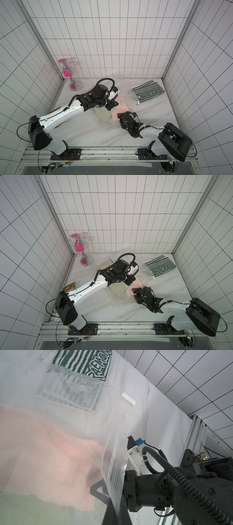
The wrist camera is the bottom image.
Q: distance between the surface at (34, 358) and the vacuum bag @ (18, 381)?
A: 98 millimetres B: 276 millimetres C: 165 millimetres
A: 98 millimetres
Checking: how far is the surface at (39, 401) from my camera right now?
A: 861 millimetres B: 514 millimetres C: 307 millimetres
C: 307 millimetres
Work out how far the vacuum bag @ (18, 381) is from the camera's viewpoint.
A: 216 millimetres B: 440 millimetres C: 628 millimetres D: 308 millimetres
D: 308 millimetres
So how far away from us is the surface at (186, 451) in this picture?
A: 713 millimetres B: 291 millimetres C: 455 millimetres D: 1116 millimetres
C: 455 millimetres
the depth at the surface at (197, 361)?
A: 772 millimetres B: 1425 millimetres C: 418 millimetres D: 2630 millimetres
C: 418 millimetres
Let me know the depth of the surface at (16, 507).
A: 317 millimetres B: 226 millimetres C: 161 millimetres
B: 226 millimetres
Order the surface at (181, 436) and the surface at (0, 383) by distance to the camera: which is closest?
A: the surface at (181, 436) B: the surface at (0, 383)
B: the surface at (0, 383)
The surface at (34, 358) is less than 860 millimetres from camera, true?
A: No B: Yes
B: Yes
